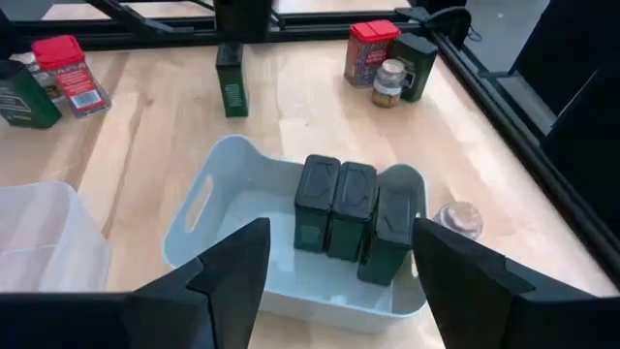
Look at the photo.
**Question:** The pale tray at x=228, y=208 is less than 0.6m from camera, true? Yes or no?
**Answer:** yes

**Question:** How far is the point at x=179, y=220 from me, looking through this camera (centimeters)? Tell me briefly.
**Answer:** The point at x=179, y=220 has a depth from the camera of 24.0cm.

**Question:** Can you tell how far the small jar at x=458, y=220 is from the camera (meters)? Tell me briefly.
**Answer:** From the viewpoint of this photo, the small jar at x=458, y=220 is 0.275m away.

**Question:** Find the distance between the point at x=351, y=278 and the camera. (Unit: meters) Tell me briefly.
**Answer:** From the viewpoint of this photo, the point at x=351, y=278 is 0.296m away.

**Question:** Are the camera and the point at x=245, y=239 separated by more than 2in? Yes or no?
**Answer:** yes

